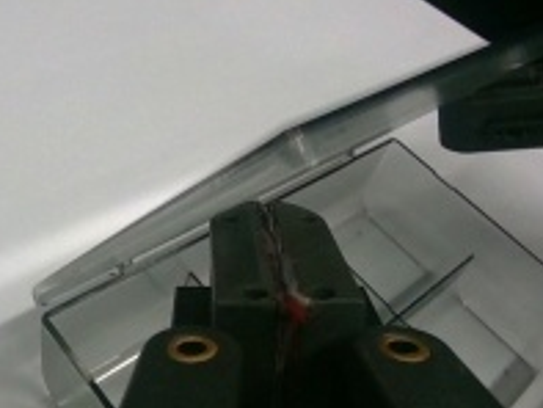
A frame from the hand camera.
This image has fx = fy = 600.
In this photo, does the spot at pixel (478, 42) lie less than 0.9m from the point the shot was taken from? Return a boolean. true
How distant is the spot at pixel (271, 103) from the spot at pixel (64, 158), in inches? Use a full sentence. The spot at pixel (271, 103) lies at a distance from the spot at pixel (64, 158) of about 5.2in.
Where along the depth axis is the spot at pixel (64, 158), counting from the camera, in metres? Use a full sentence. From where the picture was taken, the spot at pixel (64, 158) is about 0.273m away.
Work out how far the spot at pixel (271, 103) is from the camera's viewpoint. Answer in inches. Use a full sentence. The depth of the spot at pixel (271, 103) is 14.1in.
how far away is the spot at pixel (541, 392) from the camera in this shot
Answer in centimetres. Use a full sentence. In this image, the depth of the spot at pixel (541, 392) is roughly 26.9cm.
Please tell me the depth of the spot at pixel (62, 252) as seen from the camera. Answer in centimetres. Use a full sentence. From the lens, the spot at pixel (62, 252) is about 23.7cm away.
